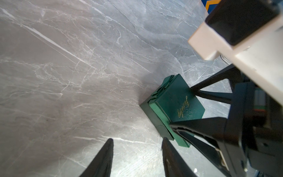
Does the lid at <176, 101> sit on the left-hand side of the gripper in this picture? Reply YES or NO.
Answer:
NO
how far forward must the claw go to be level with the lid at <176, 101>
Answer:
77 mm
